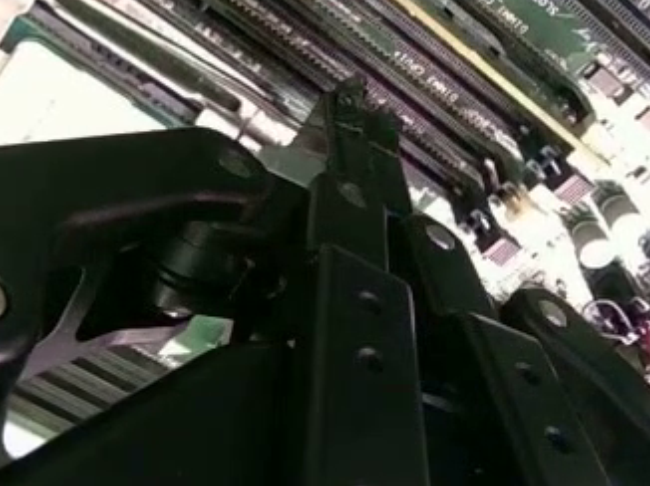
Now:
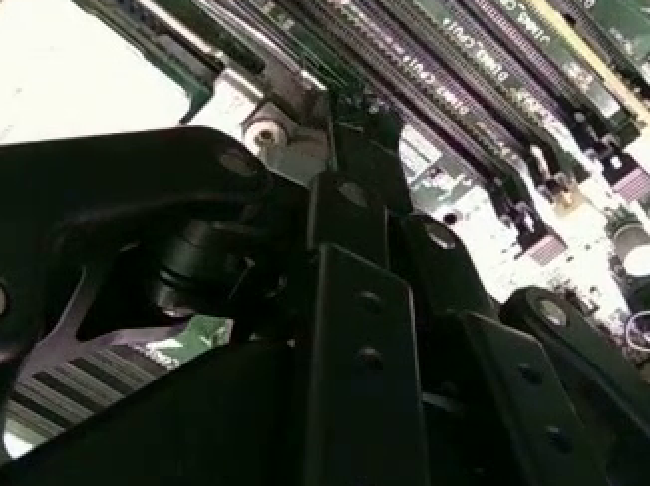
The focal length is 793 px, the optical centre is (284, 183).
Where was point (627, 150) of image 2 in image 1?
[567, 158]
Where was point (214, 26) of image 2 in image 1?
[192, 73]
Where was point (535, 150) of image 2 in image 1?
[487, 162]
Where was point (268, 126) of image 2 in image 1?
hidden
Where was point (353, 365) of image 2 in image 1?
on the gripper
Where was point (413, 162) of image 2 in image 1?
hidden
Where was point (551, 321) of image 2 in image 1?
on the gripper
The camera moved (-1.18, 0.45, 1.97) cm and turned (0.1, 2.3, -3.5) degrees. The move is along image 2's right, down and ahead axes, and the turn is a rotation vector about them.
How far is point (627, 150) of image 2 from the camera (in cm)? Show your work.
Same point in image 1: (567, 158)
Lens distortion: small
With the camera's turn undone = (567, 158) rotated by (-0.1, -2.3, 3.5) degrees = (533, 176)
Shift in x = 533 − 627 = -94 px
Pixels from centre = 533 − 284 = 249 px
Depth = (focal length × move right − pixels from centre × move ahead) ÷ shift = (793 × (-1.18) − 249 × 1.97) ÷ (-94) = (-935.74 − 490.53) ÷ (-94) = -1426.27 ÷ (-94) = 15.2 cm
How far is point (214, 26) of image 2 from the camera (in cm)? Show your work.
Same point in image 1: (192, 73)
Lens distortion: small
With the camera's turn undone = (192, 73) rotated by (-0.1, -2.3, 3.5) degrees = (167, 67)
Shift in x = 167 − 214 = -47 px
Pixels from centre = 167 − 284 = -117 px
Depth = (focal length × move right − pixels from centre × move ahead) ÷ shift = (793 × (-1.18) − (-117) × 1.97) ÷ (-47) = (-935.74 − (-230.49)) ÷ (-47) = -705.25 ÷ (-47) = 15.0 cm
